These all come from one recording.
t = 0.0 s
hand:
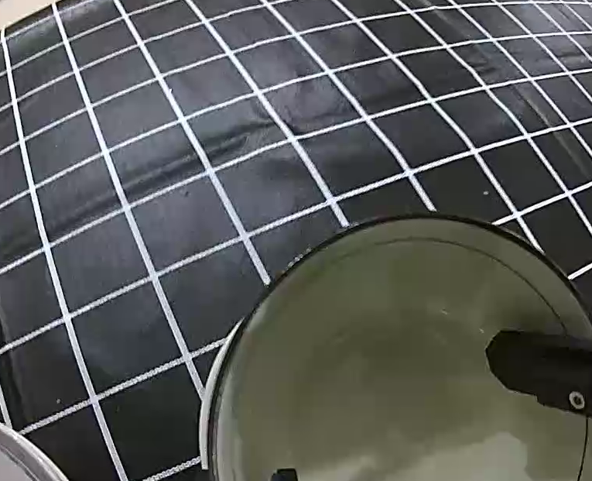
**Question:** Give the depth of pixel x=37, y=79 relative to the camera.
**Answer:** 31.2 cm

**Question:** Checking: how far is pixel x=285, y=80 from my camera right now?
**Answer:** 30.5 cm

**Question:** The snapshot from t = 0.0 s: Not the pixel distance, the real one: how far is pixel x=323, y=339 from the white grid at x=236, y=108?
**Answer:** 20.0 cm

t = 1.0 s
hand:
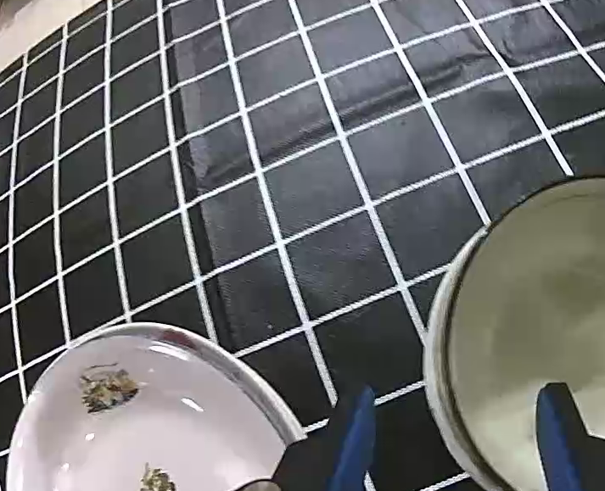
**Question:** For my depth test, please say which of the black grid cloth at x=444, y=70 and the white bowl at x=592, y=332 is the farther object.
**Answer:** the black grid cloth

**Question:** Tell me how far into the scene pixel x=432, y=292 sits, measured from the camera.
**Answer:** 24.3 cm

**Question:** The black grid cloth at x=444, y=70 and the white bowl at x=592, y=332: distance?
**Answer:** 18.6 cm

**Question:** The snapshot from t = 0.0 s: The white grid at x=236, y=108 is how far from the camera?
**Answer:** 29.2 cm

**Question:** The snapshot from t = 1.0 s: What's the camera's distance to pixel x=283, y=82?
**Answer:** 31.7 cm

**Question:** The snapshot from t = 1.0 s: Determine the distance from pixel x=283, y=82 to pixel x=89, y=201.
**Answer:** 15.1 cm

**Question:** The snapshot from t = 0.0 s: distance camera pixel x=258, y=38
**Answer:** 32.7 cm

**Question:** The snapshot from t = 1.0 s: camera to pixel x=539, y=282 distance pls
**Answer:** 16.1 cm

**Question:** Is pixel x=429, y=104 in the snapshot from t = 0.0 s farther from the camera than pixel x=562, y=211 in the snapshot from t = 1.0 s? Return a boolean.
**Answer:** true

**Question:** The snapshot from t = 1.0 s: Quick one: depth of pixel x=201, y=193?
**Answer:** 30.5 cm

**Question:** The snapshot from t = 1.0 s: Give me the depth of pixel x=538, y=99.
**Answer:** 26.2 cm

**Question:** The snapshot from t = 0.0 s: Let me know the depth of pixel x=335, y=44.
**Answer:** 32.6 cm

